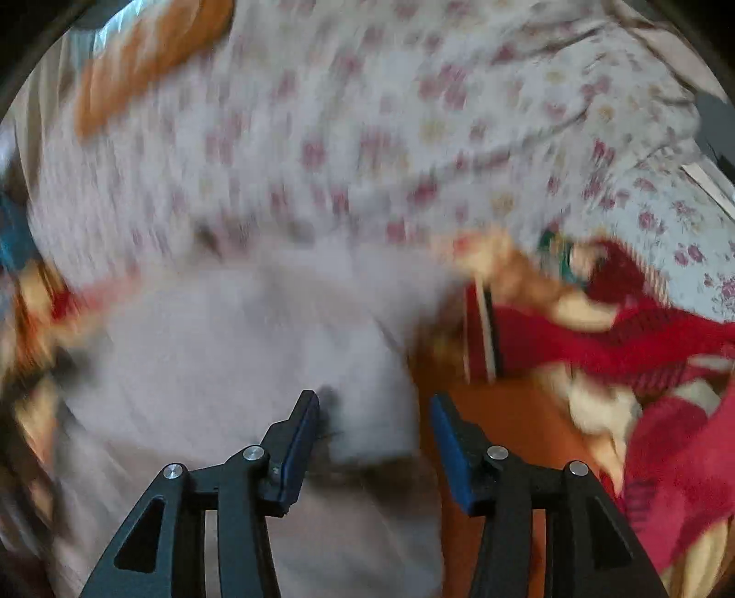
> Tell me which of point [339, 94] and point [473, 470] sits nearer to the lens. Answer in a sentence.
Looking at point [339, 94] and point [473, 470], what sits nearer the lens is point [473, 470].
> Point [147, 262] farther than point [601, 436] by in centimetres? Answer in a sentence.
The depth of point [147, 262] minus the depth of point [601, 436] comes out to 19.4 cm.
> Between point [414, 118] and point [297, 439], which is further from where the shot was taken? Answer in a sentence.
Of point [297, 439] and point [414, 118], the one farther from the camera is point [414, 118].
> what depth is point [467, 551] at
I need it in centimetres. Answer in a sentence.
The distance between the lens and point [467, 551] is 10.7 cm.
